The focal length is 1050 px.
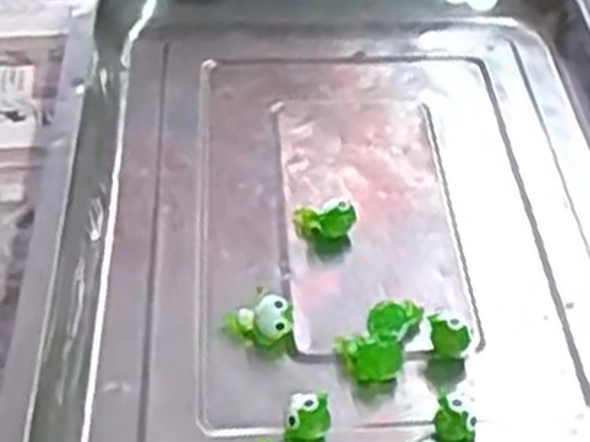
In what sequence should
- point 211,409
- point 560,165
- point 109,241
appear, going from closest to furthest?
point 211,409 → point 109,241 → point 560,165

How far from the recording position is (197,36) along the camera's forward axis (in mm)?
547

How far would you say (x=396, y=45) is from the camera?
0.539 meters

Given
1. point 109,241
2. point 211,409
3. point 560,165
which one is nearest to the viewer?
point 211,409

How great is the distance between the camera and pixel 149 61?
518 mm

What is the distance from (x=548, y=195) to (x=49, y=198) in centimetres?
21.3

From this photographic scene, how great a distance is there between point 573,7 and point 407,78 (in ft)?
0.312

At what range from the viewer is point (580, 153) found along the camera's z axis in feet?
1.567

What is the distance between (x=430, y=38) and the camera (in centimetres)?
54.0

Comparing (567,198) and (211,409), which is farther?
(567,198)

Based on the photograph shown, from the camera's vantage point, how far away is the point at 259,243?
439 mm

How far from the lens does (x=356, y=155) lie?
1.559 feet

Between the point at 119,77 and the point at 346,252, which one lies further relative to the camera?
the point at 119,77

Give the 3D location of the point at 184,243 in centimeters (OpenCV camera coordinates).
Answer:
(-4.4, 0.9, 42.8)

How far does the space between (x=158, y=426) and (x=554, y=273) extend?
16.7cm

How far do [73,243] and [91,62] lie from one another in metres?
0.116

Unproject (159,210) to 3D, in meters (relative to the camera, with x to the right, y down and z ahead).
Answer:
(-0.056, -0.004, 0.441)

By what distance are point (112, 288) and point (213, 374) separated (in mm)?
59

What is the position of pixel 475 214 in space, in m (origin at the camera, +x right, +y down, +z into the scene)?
(0.077, -0.003, 0.446)

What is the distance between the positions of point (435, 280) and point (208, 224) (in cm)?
10.0

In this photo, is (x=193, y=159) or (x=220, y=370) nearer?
(x=220, y=370)

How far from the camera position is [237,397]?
370 millimetres

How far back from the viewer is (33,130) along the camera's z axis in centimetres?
49.0
